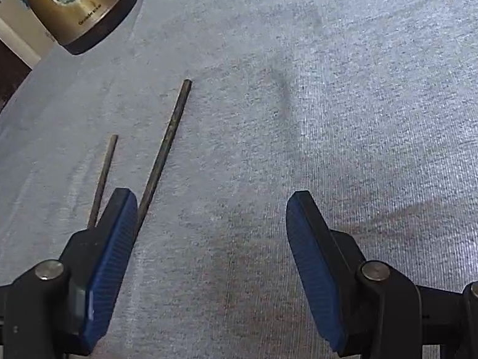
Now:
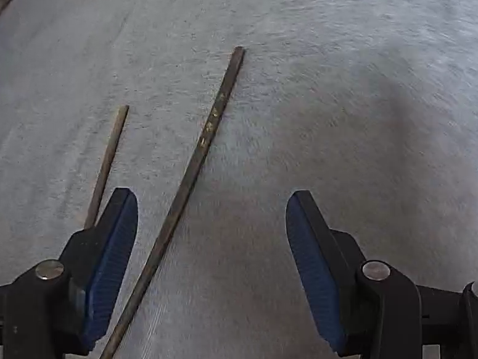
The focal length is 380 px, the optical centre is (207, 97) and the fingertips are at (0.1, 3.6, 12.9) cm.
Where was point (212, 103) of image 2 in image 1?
[171, 115]
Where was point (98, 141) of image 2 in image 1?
[97, 164]
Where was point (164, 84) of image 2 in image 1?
[141, 116]
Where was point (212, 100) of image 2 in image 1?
[171, 114]
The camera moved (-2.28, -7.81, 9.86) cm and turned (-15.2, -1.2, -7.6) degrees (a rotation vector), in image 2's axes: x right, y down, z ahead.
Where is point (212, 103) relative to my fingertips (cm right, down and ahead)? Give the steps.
In image 1: (171, 115)
Lens distortion: small
Corrected for the turn = (171, 115) rotated by (15.2, 1.2, 7.6) degrees = (183, 9)
Disparity in y = 9 - 103 = -94 px
Pixels from centre = 9 - 97 = -88 px
Depth = (focal length * move down - pixels from centre * move ahead) / disparity = (380 * (-7.81) - (-88) * 9.86) / (-94) = (-2967.8 - (-867.68)) / (-94) = -2100.12 / (-94) = 22.3 cm
Right of the camera = (x - centre x) * depth / focal length = (212 - 207) * 22.3 / 380 = 0.3 cm
Down from the camera = (y - centre y) * depth / focal length = (103 - 97) * 22.3 / 380 = 0.4 cm
Offset = (right, down, depth) - fingertips = (0.3, 0.4, 22.3) - (0.1, 3.6, 12.9) = (0.2, -3.2, 9.4) cm
Would the fingertips close on that exact spot? no
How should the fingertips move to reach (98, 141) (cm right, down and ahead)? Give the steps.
In image 1: (97, 164)
Lens distortion: small
Corrected for the turn = (97, 164) rotated by (15.2, 1.2, 7.6) degrees = (105, 48)
Disparity in y = 48 - 141 = -93 px
Pixels from centre = 48 - 97 = -49 px
Depth = (focal length * move down - pixels from centre * move ahead) / disparity = (380 * (-7.81) - (-49) * 9.86) / (-93) = (-2967.8 - (-483.14)) / (-93) = -2484.66 / (-93) = 26.7 cm
Right of the camera ~ -7.9 cm
Down from the camera ~ 3.2 cm
Offset = (right, down, depth) - fingertips = (-7.9, 3.2, 26.7) - (0.1, 3.6, 12.9) = (-8.0, -0.4, 13.8) cm
Would the fingertips close on that exact spot? no
